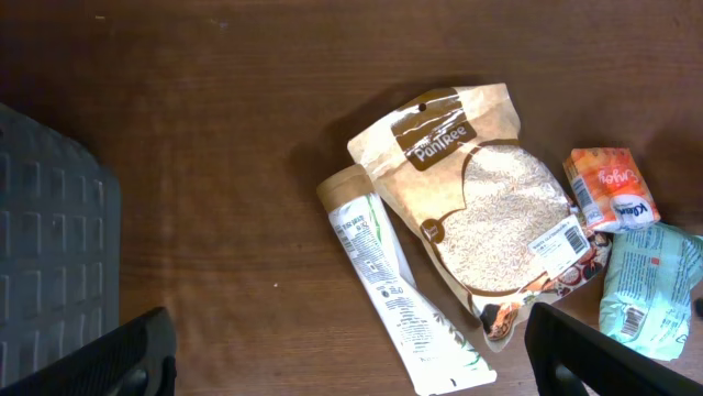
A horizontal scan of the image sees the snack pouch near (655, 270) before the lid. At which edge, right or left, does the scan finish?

Left.

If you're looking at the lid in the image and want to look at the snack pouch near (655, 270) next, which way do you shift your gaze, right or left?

Right.

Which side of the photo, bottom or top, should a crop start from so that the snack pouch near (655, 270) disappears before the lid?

Bottom.

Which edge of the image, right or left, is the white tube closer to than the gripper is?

Right.

